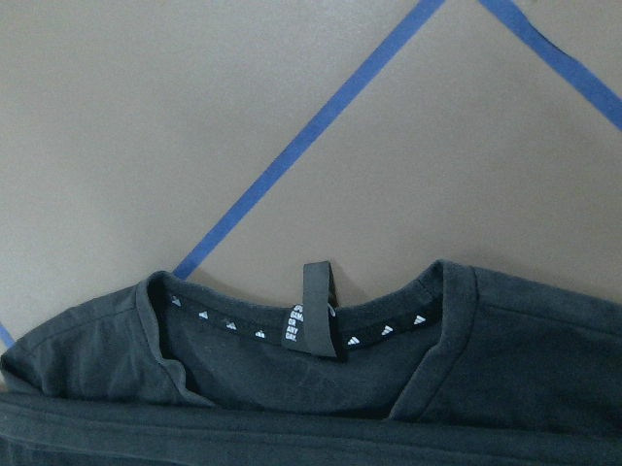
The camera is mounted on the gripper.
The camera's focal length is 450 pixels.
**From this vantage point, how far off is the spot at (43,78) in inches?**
about 12.6 inches

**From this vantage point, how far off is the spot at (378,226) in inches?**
about 9.8 inches

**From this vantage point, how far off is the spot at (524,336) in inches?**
about 8.7 inches

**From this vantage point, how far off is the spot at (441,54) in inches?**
about 9.2 inches

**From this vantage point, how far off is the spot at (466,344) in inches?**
about 8.9 inches

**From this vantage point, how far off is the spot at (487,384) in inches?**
about 9.1 inches

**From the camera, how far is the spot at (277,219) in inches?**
about 10.5 inches

